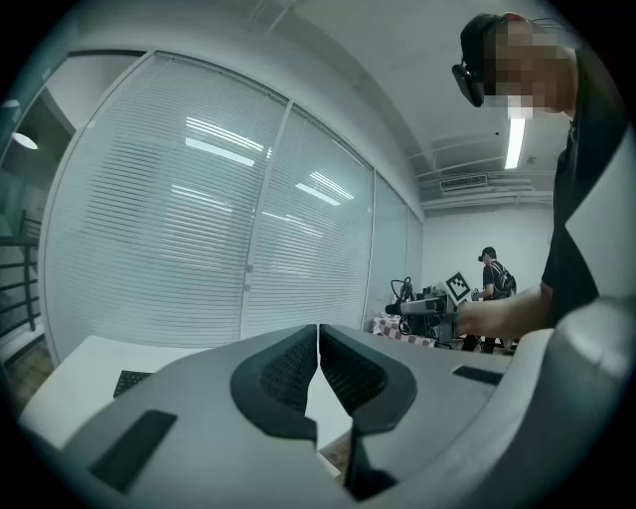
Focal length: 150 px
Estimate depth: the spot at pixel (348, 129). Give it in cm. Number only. 139
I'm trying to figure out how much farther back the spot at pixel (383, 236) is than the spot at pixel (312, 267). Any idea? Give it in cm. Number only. 74
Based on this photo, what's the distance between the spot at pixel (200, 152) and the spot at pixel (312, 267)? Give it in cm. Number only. 105
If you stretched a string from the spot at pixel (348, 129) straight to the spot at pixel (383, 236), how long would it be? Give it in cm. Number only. 136
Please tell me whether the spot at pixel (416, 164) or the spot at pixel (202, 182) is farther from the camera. spot at pixel (416, 164)
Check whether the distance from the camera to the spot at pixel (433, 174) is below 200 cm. No
